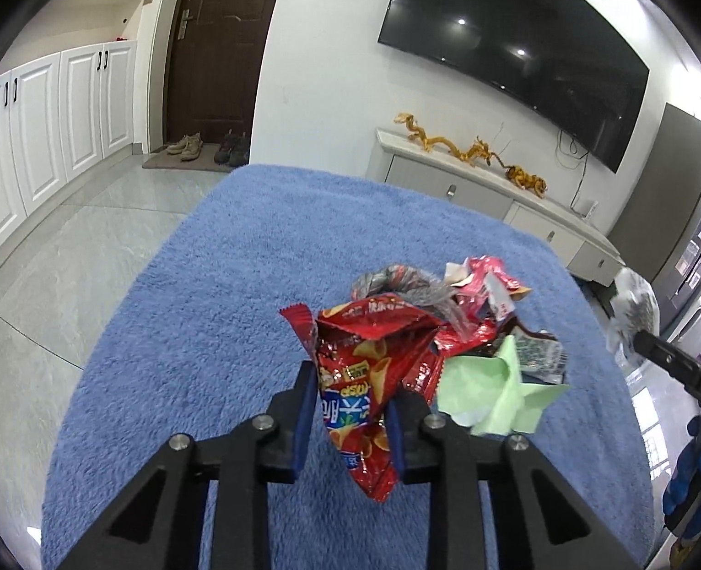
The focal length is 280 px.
1. What's the camera's distance to the spot at column 153, row 134? Report lengths in m. No need to be exact. Return JSON.
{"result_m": 1.43}
2. Find the blue fluffy cloth. Give the pixel, then the depth in m. Return JSON.
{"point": [216, 330], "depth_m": 0.19}
3. Find a grey-red crumpled wrapper. Give the pixel, then the depth in m. Return JSON.
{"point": [395, 284], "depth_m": 0.24}
4. Find a green paper and give the pixel. Return JSON.
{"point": [500, 394]}
5. Find the depth of the spot at column 539, row 413. Report lengths in m. No need to be exact. Return JSON.
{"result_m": 0.17}
